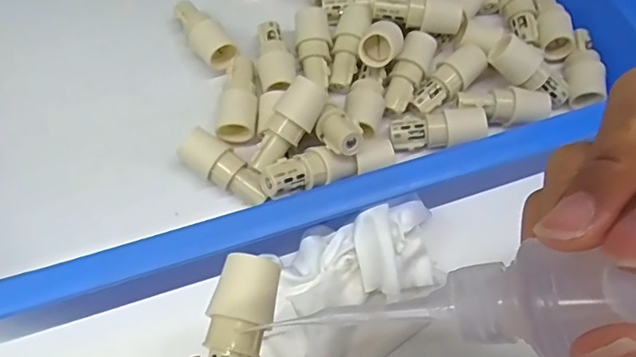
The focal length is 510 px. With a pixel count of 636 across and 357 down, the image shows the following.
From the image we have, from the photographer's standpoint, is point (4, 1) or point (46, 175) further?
point (4, 1)

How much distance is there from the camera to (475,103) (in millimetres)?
297

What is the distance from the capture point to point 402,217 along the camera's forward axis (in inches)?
10.13

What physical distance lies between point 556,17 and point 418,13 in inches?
3.88

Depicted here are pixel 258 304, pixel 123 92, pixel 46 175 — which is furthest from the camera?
pixel 123 92

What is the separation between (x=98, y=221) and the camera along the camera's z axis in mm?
271

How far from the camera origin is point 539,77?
11.92 inches

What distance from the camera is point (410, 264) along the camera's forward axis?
0.261m

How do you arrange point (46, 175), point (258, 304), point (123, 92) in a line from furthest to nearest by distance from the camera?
point (123, 92) > point (46, 175) > point (258, 304)

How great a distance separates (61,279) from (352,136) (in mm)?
157

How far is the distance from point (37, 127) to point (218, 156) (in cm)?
11.5

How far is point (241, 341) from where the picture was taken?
16.6cm

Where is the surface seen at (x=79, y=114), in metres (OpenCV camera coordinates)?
(-0.143, -0.038, 0.303)

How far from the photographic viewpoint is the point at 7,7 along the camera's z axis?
0.331 m

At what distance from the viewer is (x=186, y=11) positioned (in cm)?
31.5

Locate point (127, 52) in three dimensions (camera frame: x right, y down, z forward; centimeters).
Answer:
(-12.1, -8.0, 32.1)

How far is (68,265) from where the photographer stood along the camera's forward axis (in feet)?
0.821

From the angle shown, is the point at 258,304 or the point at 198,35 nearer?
the point at 258,304

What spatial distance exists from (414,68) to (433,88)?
1.6cm

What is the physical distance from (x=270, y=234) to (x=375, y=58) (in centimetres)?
12.5

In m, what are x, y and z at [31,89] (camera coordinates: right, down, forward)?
(-0.175, -0.054, 0.308)

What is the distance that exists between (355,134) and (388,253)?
6.3 cm

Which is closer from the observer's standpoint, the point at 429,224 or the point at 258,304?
the point at 258,304
